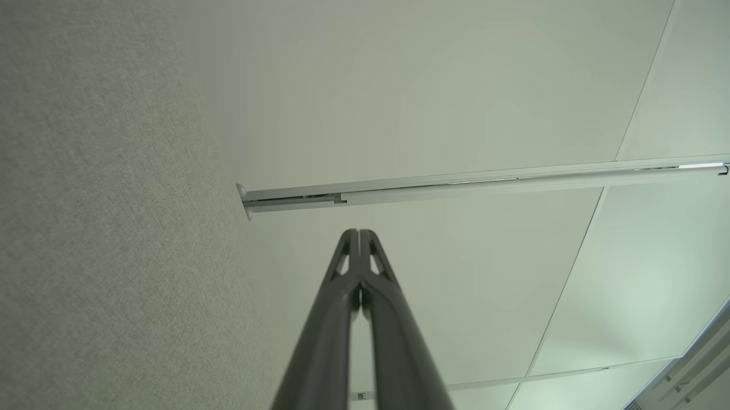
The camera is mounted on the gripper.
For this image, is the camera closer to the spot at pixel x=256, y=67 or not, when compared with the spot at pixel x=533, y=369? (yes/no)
Yes
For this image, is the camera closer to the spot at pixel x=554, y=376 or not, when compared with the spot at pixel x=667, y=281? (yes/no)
No
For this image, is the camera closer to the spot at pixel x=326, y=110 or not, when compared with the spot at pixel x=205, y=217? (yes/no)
No
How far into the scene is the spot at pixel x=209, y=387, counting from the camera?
10.0 inches
